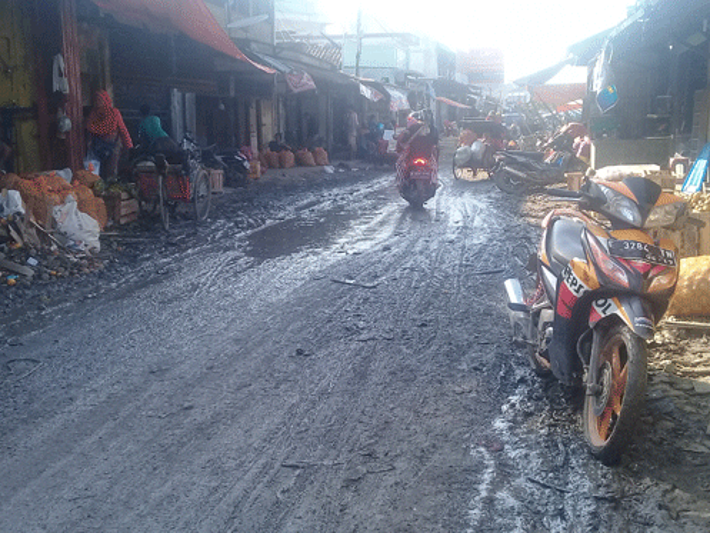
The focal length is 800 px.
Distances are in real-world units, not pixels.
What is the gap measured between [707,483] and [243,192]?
48.5 feet

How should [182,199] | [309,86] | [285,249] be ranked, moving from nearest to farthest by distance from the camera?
1. [285,249]
2. [182,199]
3. [309,86]

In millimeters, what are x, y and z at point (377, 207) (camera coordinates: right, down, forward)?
(426, -1098, 14957)

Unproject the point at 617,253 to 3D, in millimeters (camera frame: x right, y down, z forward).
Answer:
(1311, -64, 4009)

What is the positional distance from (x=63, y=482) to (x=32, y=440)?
599 mm

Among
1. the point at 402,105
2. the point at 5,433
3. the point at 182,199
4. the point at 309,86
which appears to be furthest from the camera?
the point at 402,105

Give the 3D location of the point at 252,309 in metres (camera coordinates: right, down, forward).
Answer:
(-0.90, 0.38, 6.99)

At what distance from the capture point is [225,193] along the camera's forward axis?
17.0 metres

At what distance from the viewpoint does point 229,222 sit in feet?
41.4

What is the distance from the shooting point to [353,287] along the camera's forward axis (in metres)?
7.86

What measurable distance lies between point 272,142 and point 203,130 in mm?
3019

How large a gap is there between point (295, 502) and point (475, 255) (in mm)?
6484

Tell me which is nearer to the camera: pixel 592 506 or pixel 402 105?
pixel 592 506

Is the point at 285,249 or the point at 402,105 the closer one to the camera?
the point at 285,249

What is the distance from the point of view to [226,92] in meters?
21.7

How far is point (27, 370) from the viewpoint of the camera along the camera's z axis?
5303 mm

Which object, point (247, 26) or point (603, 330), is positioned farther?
point (247, 26)

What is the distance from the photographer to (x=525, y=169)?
1764 cm

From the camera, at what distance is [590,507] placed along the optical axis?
3522 mm

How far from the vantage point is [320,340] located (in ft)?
19.8

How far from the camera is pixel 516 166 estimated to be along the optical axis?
17.7m

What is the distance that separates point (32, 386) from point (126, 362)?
27.0 inches

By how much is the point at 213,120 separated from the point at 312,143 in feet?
17.8
